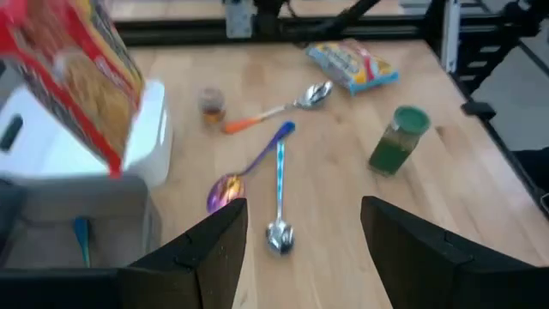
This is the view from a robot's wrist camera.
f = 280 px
<question>A vertical line sweeps across the photo from left to right. Which does it reach last, the orange-handled spoon at column 311, row 99 or the iridescent spoon at column 227, row 189? Format: JSON</question>
<answer>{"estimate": "the orange-handled spoon"}</answer>
<question>With a horizontal ruler's zero at the left edge of the photo, which has the smaller reading, the iridescent spoon at column 227, row 189 or the orange-handled spoon at column 311, row 99? Format: JSON</question>
<answer>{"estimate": "the iridescent spoon"}</answer>
